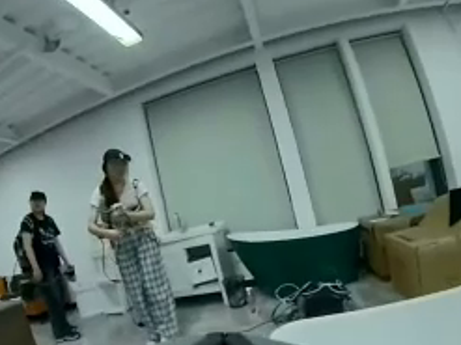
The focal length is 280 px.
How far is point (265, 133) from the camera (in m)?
3.358
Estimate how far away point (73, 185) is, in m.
3.887
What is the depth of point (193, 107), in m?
3.564
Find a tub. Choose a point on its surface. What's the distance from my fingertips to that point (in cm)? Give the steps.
Where the fingertips would meet: pixel (206, 326), depth ≈ 10.7 cm
Tub: pixel (325, 252), depth ≈ 249.3 cm
Forward = object depth - fingertip depth = 249.3 - 10.7 = 238.6 cm
Right of the fingertips ≈ 94.6 cm
Down from the fingertips ≈ 48.7 cm
Straight-line distance = √(forward² + right² + down²) = √(238.6² + 94.6² + 48.7²) = 261.2 cm
